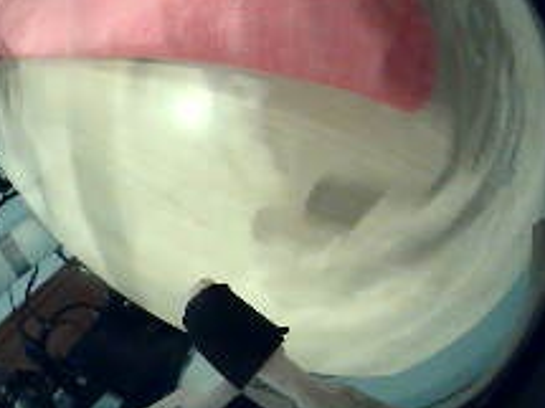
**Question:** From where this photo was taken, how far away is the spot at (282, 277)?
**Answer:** About 13cm.

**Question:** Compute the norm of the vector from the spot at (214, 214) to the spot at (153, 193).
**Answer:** About 4cm.

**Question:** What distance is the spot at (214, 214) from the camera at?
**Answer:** About 11cm.

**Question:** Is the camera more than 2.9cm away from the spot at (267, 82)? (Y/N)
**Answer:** Y.

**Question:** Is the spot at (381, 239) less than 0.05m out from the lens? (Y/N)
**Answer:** N.

